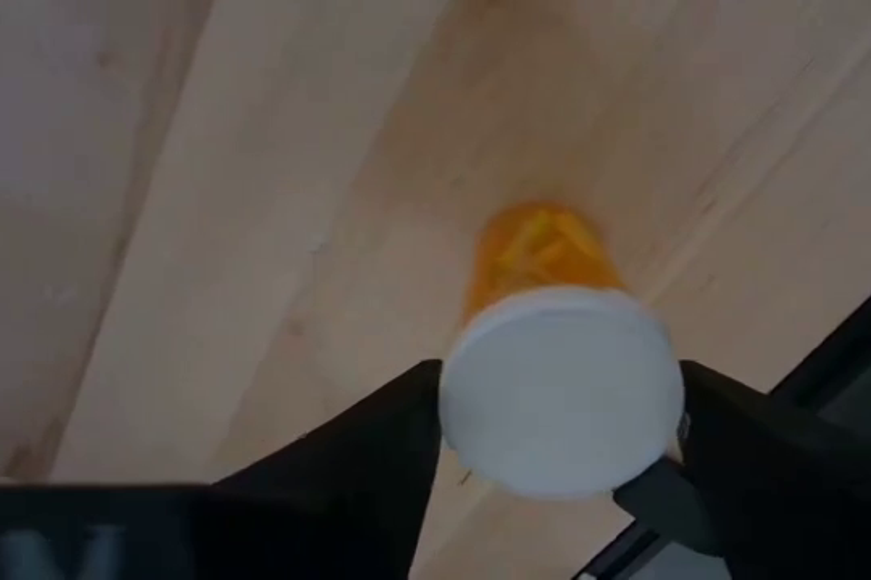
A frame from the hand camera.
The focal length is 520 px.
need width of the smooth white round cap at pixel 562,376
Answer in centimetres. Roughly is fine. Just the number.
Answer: 4
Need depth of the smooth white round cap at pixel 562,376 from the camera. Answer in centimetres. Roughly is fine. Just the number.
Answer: 9
